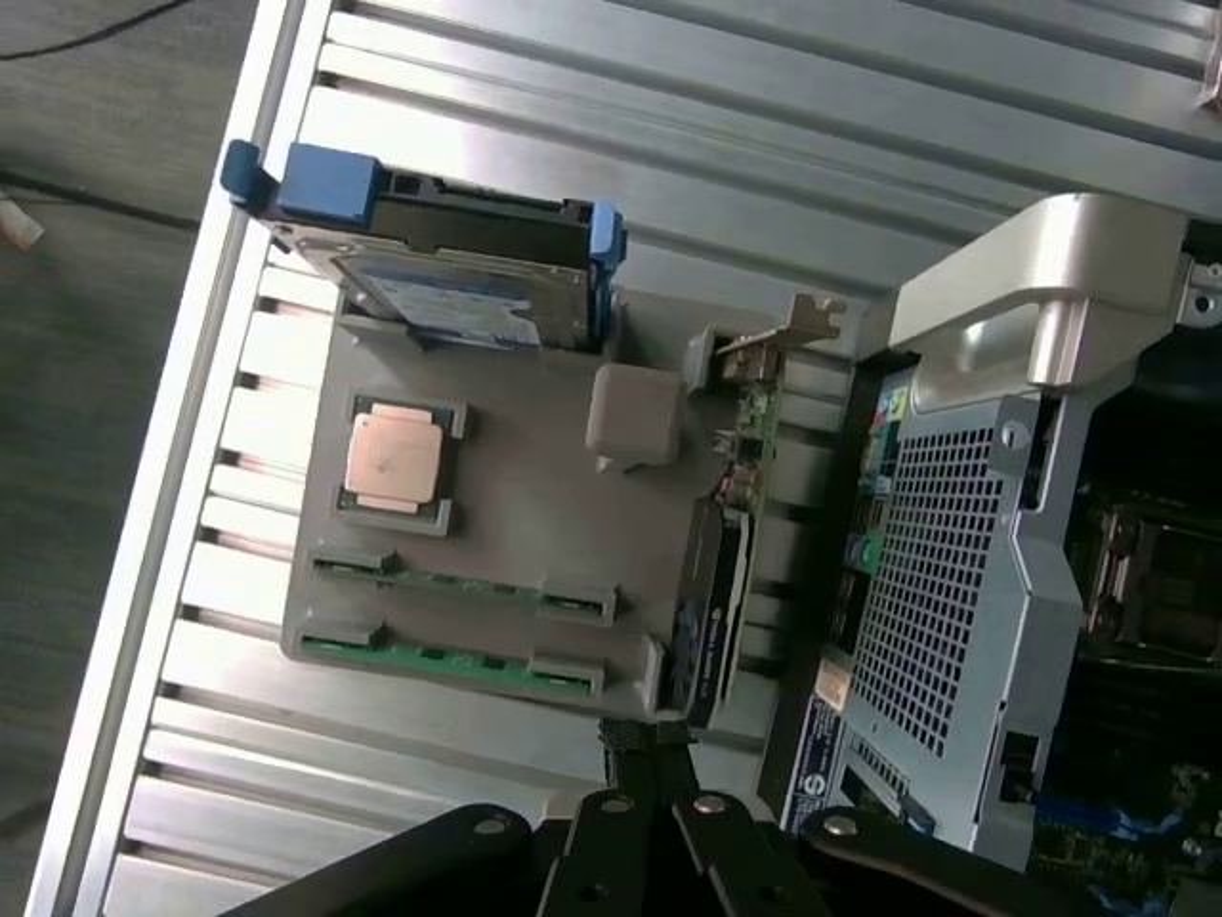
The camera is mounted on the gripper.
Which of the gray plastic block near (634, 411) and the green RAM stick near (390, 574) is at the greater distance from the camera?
green RAM stick
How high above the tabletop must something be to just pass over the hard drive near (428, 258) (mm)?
168
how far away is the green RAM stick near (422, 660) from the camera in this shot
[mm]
348
